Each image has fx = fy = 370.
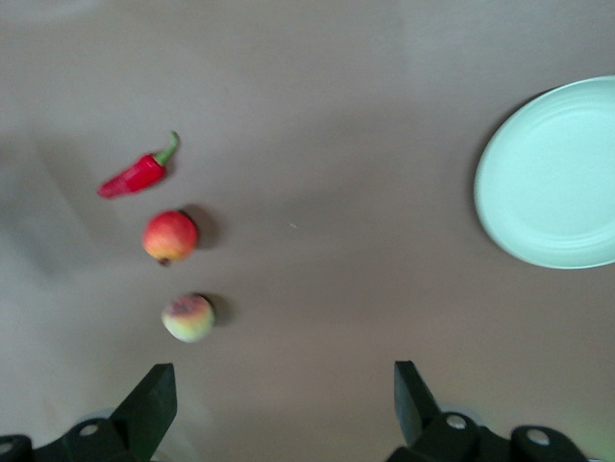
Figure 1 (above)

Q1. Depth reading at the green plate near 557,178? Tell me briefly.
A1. Approximately 44.5 cm.

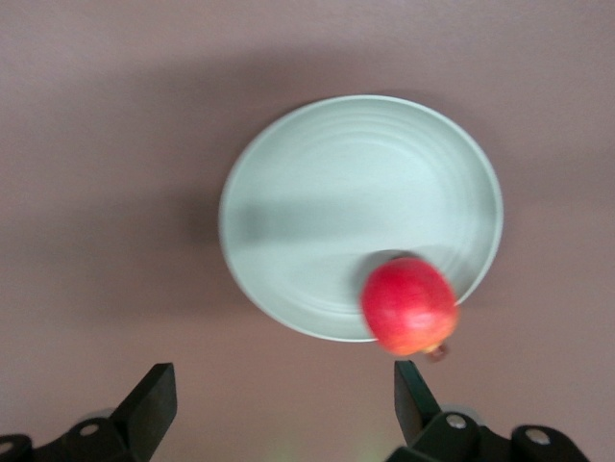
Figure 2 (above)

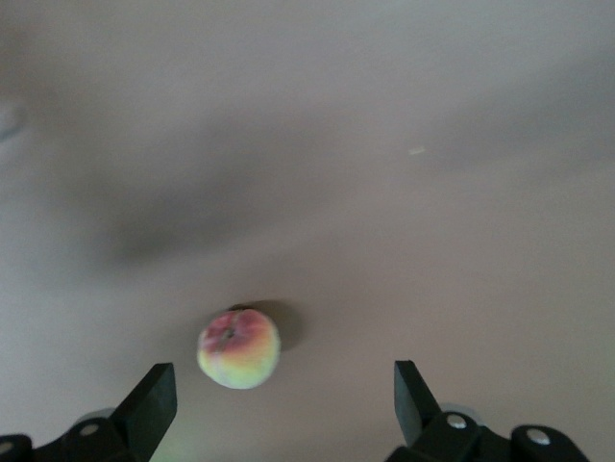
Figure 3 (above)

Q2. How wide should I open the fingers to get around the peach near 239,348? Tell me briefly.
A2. Something like 8.0 cm.

